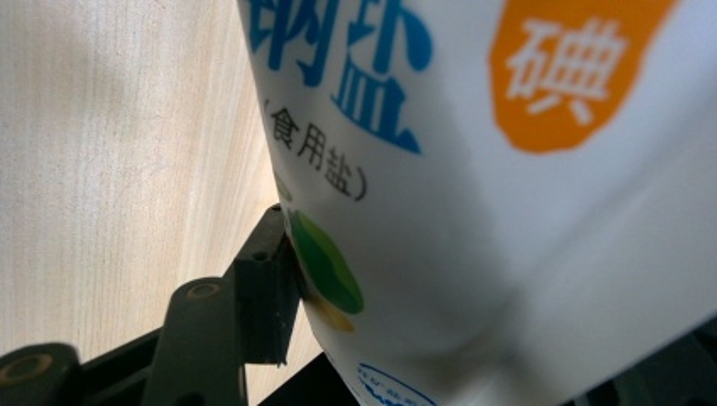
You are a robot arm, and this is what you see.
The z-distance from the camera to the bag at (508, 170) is 5 centimetres.
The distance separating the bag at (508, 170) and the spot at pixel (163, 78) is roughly 16 centimetres.
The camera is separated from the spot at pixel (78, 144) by 14 centimetres.
